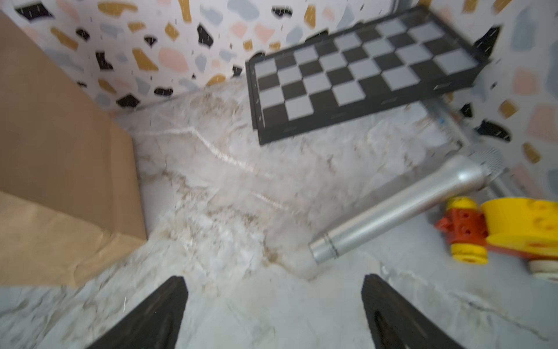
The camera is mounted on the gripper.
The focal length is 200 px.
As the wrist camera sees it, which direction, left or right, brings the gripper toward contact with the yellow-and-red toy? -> Right
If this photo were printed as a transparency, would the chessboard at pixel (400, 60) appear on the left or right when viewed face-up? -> Right
